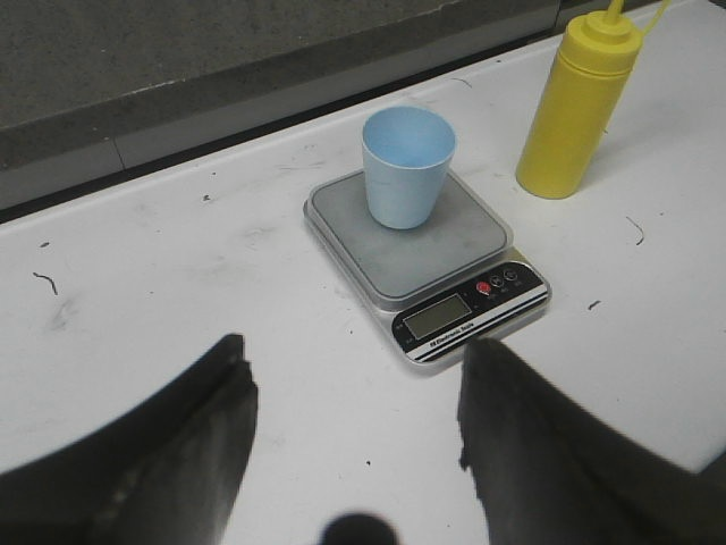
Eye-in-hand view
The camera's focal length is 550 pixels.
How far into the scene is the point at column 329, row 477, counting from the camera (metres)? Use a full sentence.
The z-distance from the camera to the point at column 329, row 477 is 0.38 m.
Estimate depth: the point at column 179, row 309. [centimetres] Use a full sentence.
Relative to the camera, the point at column 179, row 309 sits at a depth of 47 cm.
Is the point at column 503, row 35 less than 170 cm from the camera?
Yes
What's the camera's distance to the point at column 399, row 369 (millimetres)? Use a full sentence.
The distance between the lens and the point at column 399, row 369 is 437 mm.
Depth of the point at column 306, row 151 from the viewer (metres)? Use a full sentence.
The point at column 306, row 151 appears at a camera distance of 0.60 m.
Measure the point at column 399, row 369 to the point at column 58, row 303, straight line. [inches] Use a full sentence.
The 3D distance between the point at column 399, row 369 and the point at column 58, row 303 comes to 11 in.
